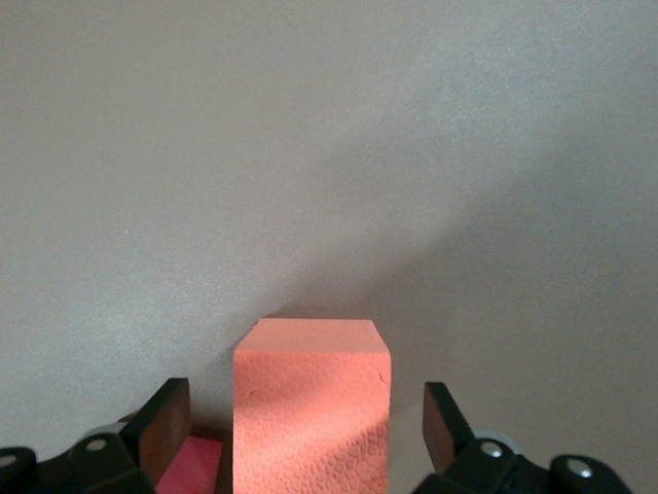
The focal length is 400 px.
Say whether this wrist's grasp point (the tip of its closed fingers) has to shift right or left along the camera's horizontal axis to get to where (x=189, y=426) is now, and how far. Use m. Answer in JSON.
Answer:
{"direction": "left", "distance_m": 0.044}

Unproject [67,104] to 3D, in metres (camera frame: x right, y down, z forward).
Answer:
(-0.138, -0.077, 0.206)

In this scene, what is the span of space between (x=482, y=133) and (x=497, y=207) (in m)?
0.039

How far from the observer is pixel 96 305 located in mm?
210

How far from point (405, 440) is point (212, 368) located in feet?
0.363

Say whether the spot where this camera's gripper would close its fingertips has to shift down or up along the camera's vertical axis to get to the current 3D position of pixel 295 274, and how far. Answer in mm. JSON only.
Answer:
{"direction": "up", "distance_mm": 50}

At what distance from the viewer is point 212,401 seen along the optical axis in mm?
212

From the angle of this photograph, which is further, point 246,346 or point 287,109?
point 287,109

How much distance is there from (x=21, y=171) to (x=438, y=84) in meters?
0.223

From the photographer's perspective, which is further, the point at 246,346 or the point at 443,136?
the point at 443,136

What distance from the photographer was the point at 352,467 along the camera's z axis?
0.496 feet

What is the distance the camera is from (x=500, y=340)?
21.1cm

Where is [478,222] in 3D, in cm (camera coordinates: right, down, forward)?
(7.7, -1.5, 20.9)

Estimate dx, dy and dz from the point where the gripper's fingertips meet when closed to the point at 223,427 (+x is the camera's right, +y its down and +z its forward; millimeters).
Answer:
(-48, 32, 49)

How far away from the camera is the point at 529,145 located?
0.207 meters

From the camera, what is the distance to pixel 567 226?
0.209 m

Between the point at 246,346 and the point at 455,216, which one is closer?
the point at 246,346

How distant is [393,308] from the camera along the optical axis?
0.210 meters

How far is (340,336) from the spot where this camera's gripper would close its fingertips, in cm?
3.1

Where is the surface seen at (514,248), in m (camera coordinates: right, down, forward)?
(0.096, -0.002, 0.209)

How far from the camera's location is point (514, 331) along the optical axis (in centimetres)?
21.1

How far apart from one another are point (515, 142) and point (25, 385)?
0.953 feet

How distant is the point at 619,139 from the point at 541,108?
0.146 ft

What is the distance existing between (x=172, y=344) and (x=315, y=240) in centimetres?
9.4

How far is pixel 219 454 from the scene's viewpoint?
0.674 ft
